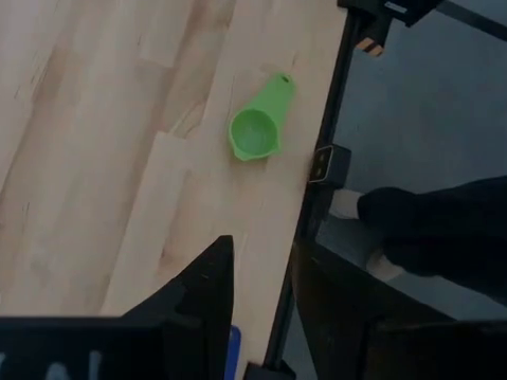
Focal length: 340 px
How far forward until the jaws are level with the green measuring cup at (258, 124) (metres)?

Roughly 0.318m.

